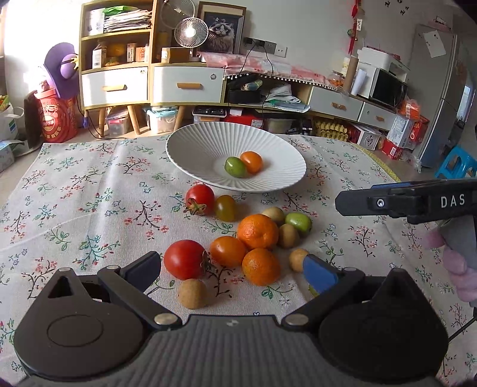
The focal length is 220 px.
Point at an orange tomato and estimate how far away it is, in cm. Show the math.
Pixel: (227, 250)
Opposite edges: (220, 265), (235, 237)
Size in pixels = √((235 − 220)² + (265 − 237)²) = 32 px
True size ≈ 3.0 cm
Distance from the camera = focal length × true size / size in pixels = 220 × 3.0 / 32 = 20.6 cm
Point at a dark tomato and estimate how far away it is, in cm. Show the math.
Pixel: (225, 208)
Opposite edges: (225, 194), (225, 221)
Size in pixels = 221 − 194 = 27 px
True size ≈ 3.1 cm
Distance from the camera = focal length × true size / size in pixels = 220 × 3.1 / 27 = 25.3 cm
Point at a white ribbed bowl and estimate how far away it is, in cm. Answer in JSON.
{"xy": [209, 145], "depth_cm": 35.6}
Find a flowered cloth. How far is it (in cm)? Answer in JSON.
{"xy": [89, 193], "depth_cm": 25.6}
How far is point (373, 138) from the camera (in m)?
1.433
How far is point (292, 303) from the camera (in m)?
0.189
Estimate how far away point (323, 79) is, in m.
1.139
